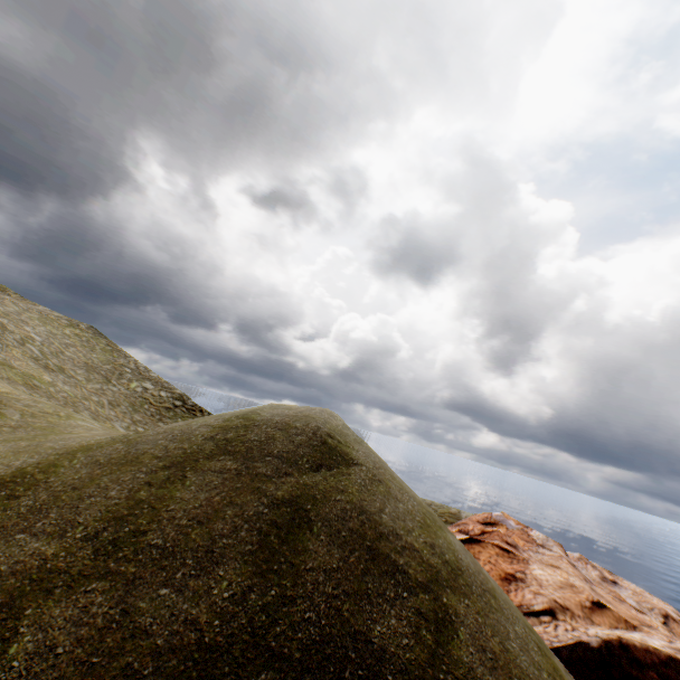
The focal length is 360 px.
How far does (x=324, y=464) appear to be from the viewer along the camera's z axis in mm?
9036

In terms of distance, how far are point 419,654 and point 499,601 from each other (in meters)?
3.81

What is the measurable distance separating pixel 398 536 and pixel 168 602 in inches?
177

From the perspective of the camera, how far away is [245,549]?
21.1ft

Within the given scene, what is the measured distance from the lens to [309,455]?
9127mm

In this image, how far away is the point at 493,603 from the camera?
314 inches

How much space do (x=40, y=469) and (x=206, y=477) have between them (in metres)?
3.78

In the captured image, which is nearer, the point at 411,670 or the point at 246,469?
the point at 411,670

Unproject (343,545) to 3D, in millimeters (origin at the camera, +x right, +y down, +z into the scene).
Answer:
(68, 4030, 6906)

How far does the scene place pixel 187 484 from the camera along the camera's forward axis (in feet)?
25.3

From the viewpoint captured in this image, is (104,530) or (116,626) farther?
(104,530)

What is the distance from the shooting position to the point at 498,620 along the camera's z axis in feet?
24.4

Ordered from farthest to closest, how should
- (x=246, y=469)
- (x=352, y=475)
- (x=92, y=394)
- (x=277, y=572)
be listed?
(x=92, y=394)
(x=352, y=475)
(x=246, y=469)
(x=277, y=572)

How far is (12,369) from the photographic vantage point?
2056cm

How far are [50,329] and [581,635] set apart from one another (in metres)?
41.7

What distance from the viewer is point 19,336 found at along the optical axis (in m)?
26.1

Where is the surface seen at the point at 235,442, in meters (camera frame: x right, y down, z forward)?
(-2.75, 2.72, 9.29)

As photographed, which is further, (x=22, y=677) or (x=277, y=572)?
(x=277, y=572)

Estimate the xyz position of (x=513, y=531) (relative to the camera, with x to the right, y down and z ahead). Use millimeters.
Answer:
(11702, 13048, 24084)

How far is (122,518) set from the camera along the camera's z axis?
22.2ft

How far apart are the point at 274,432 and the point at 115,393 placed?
27040mm

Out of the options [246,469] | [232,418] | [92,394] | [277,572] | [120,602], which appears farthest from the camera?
[92,394]

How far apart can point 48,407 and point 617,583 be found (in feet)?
155
